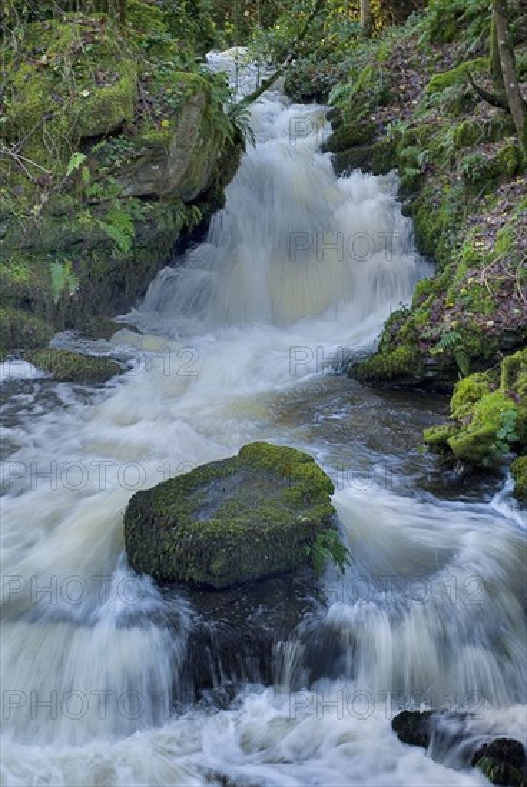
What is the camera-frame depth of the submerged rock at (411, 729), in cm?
455.1
